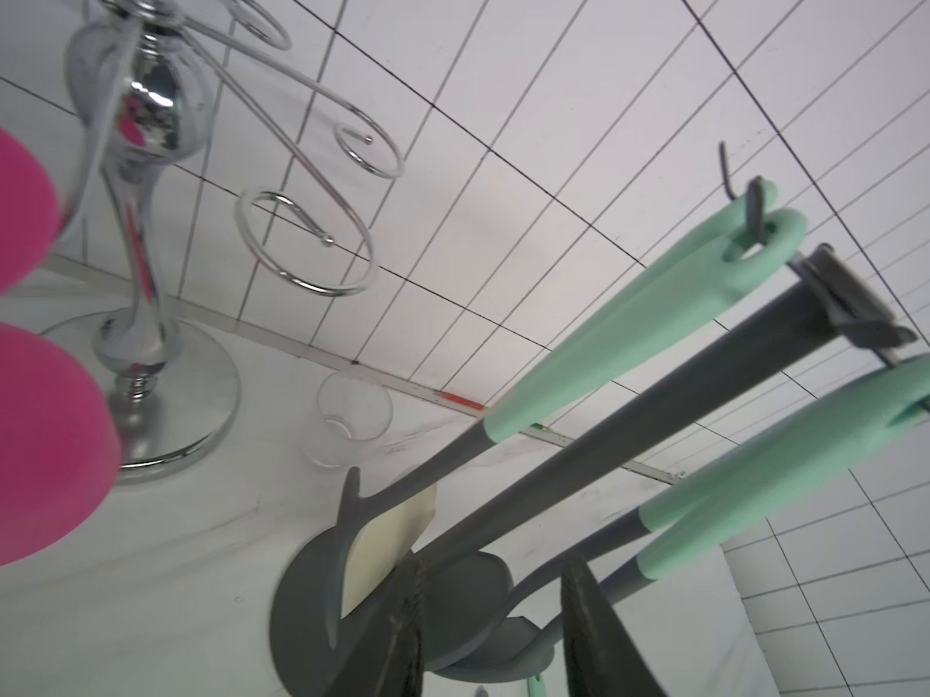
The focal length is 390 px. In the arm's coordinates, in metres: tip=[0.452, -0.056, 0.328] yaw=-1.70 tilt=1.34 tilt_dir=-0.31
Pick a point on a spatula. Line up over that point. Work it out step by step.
Spatula: pixel (636, 314)
Going straight down, the gripper lands: below the image
Error right in the image ≈ 0.019 m
Error up in the image ≈ 0.060 m
Image right, in the arm's axes = (cos(yaw), sin(yaw)) = (cos(-1.70), sin(-1.70)) = (-0.129, -0.992)
Image up, in the arm's axes = (-sin(yaw), cos(yaw)) = (0.992, -0.129)
Move = error right × image right + error up × image up = 0.019 × (-0.129, -0.992) + 0.060 × (0.992, -0.129) = (0.057, -0.027) m
Target = tip + move = (0.452, -0.056) + (0.057, -0.027) = (0.509, -0.083) m
Distance to move = √(0.057² + (-0.027)²) = 0.063 m
Lined up already (within 0.02 m)? 0.063 ≥ 0.02, so no
